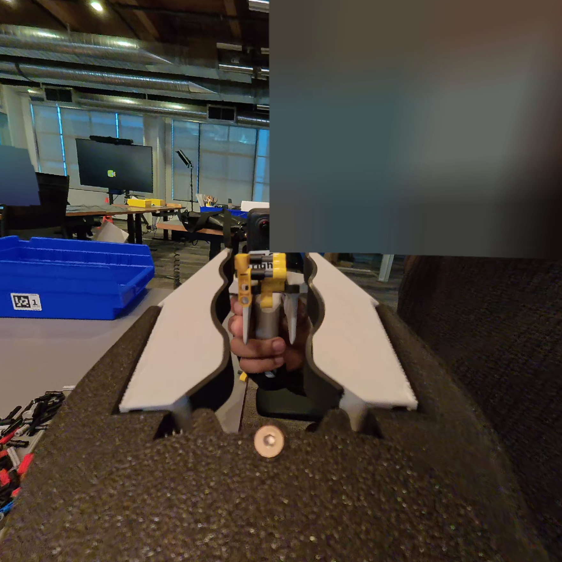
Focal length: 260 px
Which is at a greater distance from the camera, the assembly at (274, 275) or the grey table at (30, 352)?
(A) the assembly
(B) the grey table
(B)
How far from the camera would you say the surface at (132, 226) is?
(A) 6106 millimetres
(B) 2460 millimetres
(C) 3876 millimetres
(C)
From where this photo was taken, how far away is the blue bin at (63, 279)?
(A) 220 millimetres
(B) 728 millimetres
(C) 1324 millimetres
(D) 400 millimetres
(D)
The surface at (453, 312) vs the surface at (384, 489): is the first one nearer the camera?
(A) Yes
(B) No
(B)
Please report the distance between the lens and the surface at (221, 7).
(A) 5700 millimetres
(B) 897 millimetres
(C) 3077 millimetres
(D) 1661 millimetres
(C)
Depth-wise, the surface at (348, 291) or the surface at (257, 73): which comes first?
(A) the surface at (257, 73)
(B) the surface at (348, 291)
(B)
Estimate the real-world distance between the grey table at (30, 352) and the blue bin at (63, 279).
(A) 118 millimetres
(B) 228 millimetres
(A)
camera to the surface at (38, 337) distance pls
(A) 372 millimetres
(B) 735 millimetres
(A)
